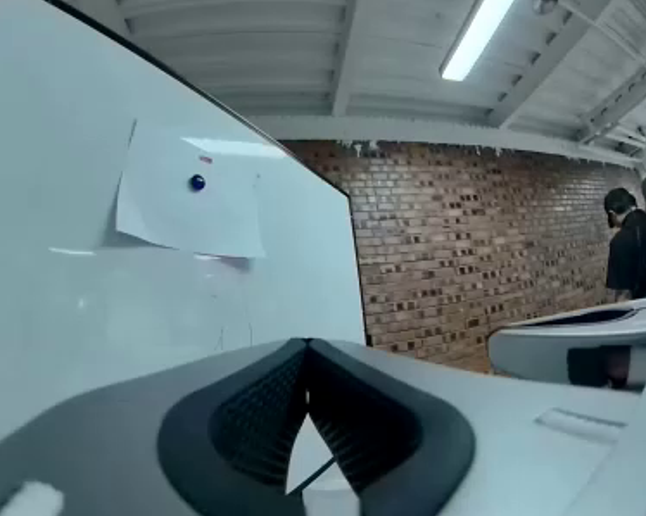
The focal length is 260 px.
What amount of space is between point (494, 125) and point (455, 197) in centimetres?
122.9

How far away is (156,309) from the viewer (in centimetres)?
33.1

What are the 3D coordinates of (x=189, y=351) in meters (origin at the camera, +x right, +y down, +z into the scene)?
(-0.199, 0.148, 0.366)

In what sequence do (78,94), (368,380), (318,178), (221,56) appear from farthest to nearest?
(221,56), (318,178), (78,94), (368,380)

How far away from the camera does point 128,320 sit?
29.4 centimetres

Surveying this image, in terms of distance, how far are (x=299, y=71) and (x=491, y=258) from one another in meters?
2.011

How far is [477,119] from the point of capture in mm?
2296

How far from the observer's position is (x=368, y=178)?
179.1 cm

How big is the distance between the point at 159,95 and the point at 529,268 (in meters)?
2.494

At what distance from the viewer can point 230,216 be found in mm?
486

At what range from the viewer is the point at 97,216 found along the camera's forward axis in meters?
0.270

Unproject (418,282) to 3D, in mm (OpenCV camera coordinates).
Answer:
(627, 168, 1687)

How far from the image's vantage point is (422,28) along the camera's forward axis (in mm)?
1298

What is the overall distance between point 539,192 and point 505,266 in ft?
3.126

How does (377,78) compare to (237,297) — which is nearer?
(237,297)

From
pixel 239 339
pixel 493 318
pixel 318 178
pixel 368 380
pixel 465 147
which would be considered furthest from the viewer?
pixel 465 147

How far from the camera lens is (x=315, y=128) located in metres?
1.822

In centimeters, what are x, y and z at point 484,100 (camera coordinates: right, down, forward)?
(160.1, -144.8, 201.7)

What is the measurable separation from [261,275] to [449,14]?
6.545 feet

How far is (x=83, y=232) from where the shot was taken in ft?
0.830

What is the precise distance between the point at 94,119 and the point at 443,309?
1.884 meters

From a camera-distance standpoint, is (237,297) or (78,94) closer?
(78,94)
